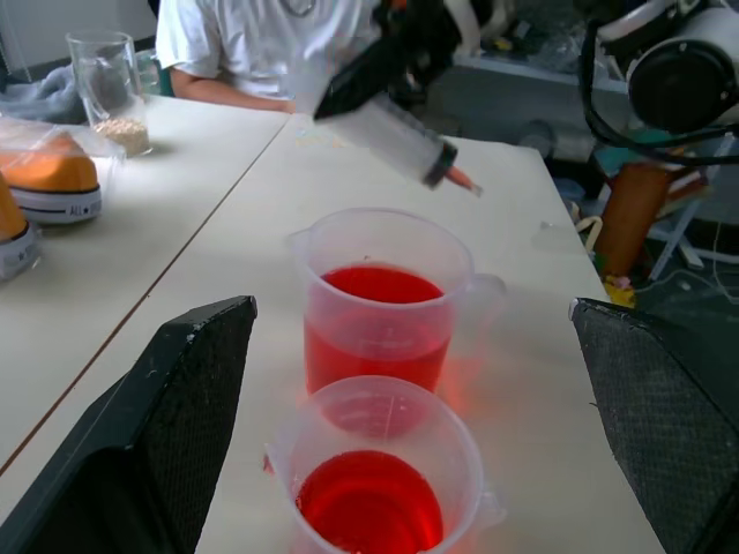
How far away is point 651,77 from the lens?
11.21 inches

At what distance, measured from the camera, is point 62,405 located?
26.2 cm

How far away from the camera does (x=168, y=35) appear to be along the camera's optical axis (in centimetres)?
94.4

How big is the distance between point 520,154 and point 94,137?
0.552 metres

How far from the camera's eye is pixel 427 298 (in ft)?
0.907

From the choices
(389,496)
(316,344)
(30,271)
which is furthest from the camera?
(30,271)

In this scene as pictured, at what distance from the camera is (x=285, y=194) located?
49.8cm

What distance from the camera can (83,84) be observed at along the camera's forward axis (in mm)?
503

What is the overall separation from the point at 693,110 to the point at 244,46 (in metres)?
0.900

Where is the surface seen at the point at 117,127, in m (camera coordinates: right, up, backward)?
(-0.288, 0.173, -0.513)

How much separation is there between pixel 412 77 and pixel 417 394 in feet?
0.627

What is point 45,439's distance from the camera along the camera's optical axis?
0.244 metres

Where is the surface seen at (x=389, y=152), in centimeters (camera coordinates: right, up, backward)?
(1.2, 8.1, -29.2)

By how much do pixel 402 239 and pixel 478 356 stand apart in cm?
10.7

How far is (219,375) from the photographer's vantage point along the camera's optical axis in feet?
0.259

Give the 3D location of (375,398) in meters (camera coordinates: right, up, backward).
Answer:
(0.003, -0.055, -0.208)

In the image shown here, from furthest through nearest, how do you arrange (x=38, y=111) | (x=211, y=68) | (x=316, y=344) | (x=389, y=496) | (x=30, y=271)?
(x=211, y=68) > (x=38, y=111) > (x=30, y=271) > (x=316, y=344) > (x=389, y=496)

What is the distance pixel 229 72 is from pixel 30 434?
0.920 metres

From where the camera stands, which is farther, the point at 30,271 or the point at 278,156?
the point at 278,156

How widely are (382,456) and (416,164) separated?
0.180 meters

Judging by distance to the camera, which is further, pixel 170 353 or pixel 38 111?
pixel 38 111

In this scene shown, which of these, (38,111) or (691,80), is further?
(38,111)

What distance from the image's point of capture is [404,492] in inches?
8.18
